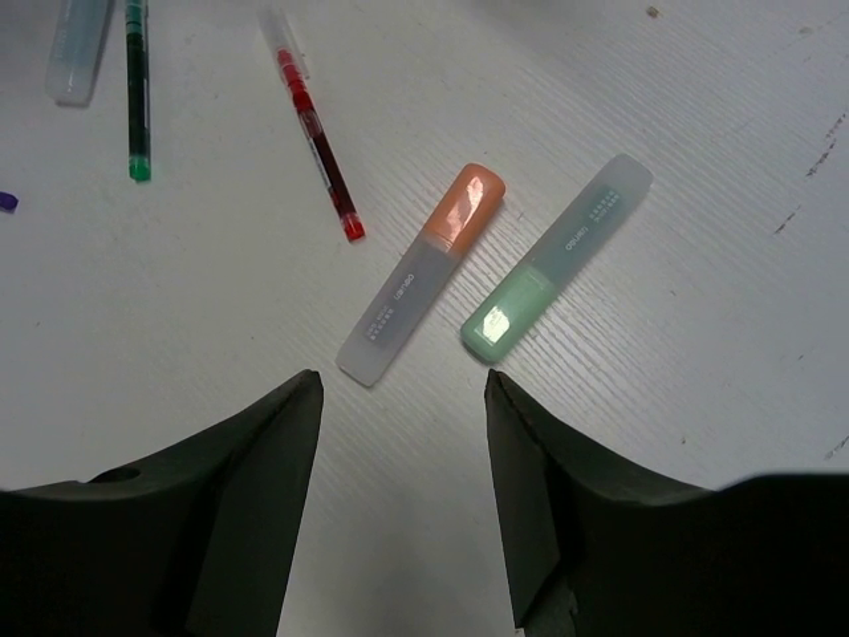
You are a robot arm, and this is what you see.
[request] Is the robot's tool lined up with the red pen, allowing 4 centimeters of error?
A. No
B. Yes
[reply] A.
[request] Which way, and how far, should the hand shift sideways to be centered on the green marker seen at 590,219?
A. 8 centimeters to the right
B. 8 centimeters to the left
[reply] A.
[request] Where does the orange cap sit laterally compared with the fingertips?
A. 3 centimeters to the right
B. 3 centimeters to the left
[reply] A.
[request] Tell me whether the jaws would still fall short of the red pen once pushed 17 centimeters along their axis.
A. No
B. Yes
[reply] B.
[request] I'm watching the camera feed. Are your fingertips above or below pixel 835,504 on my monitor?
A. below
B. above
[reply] B.
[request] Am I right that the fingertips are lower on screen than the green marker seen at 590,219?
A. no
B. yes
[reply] B.
